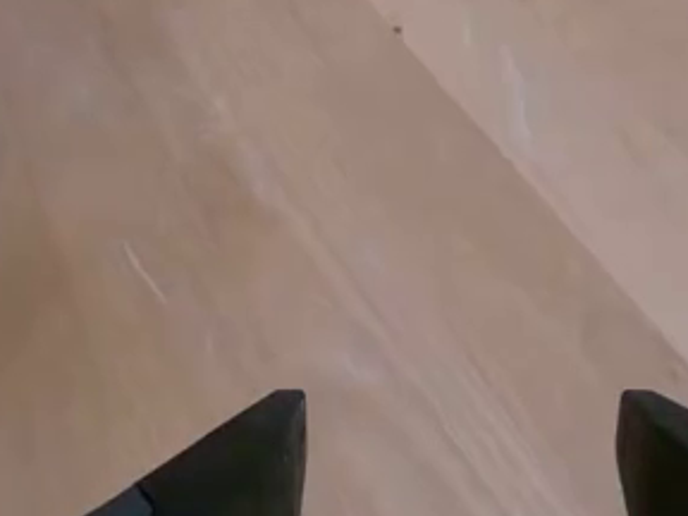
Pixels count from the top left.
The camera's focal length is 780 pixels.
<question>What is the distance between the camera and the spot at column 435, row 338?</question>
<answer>21.5 cm</answer>
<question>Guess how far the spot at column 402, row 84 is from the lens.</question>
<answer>27.4 cm</answer>
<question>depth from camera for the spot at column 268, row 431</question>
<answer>9.0 cm</answer>
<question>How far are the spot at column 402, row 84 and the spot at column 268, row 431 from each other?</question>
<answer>20.4 cm</answer>
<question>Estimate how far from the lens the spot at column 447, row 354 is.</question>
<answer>21.1 cm</answer>
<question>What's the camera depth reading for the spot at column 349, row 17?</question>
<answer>30.1 cm</answer>
